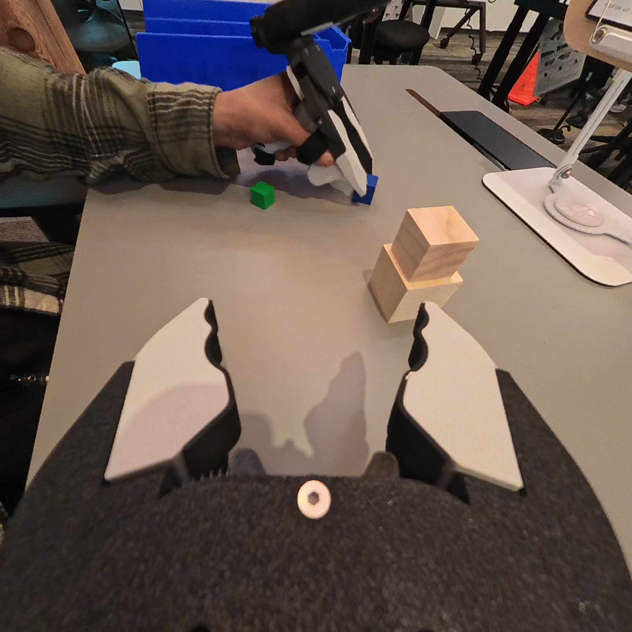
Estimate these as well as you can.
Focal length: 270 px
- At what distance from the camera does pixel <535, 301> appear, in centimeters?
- 27.6 centimeters
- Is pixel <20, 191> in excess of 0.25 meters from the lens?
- yes
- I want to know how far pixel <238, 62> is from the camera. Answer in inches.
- 14.3 inches
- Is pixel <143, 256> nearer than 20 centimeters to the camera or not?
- no
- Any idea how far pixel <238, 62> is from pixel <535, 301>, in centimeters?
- 47.9 centimeters
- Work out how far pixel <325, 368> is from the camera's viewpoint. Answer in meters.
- 0.216 meters
